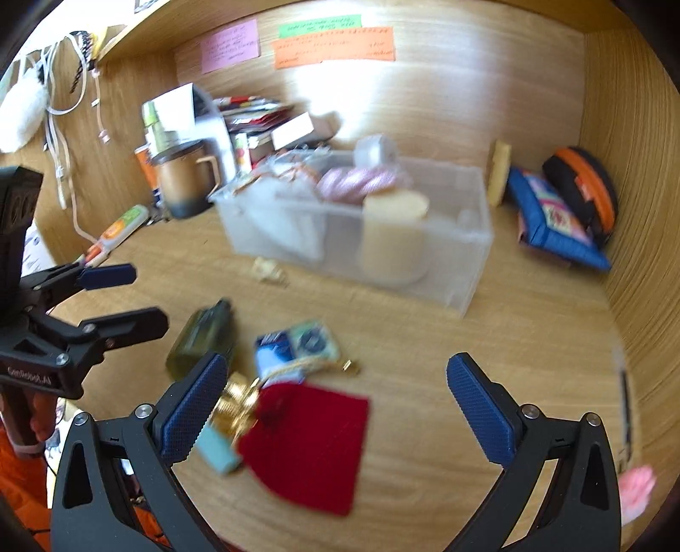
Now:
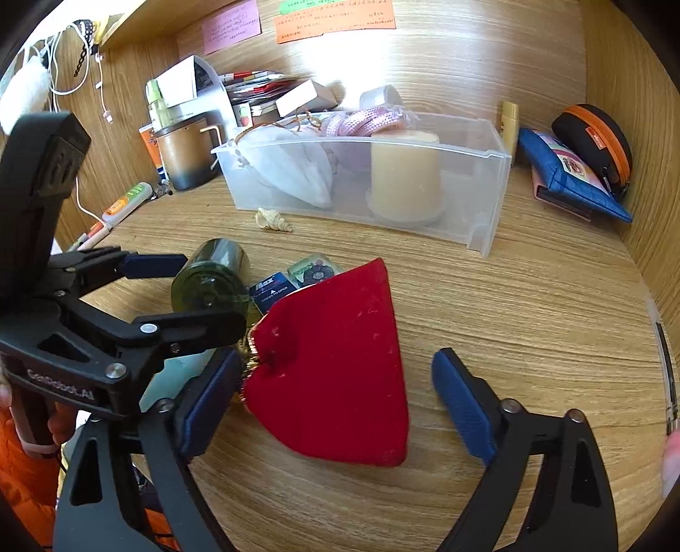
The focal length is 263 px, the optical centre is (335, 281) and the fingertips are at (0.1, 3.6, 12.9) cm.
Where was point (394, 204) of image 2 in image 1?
[381, 266]
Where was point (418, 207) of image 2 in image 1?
[403, 269]
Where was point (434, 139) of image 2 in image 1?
[422, 207]
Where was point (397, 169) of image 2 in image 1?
[386, 239]
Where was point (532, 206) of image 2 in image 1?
[514, 255]
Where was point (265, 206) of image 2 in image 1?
[262, 254]
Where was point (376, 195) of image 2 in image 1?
[365, 258]
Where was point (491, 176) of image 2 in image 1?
[473, 250]
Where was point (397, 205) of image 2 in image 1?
[384, 267]
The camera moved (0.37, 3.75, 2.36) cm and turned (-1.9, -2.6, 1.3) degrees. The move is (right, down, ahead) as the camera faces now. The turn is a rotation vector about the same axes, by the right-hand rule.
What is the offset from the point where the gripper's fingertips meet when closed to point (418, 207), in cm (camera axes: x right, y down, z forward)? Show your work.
In image 1: (403, 269)
Lens distortion: too large to triangulate
Estimated depth ~ 17.6 cm
Right of the camera ~ 5.9 cm
Down from the camera ~ -5.3 cm
Offset = (right, down, depth) - fingertips = (5.9, -5.3, 17.6) - (0.1, 3.6, 12.9) = (5.8, -8.9, 4.7) cm
If I closed now, would that point be between the fingertips? no
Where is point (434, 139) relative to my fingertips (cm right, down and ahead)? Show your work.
In image 1: (422, 207)
Lens distortion: too large to triangulate
Estimated depth ~ 16.4 cm
Right of the camera ~ 7.3 cm
Down from the camera ~ -10.6 cm
Offset = (right, down, depth) - fingertips = (7.3, -10.6, 16.4) - (0.1, 3.6, 12.9) = (7.2, -14.2, 3.5) cm
If I closed now, would that point be between the fingertips? no
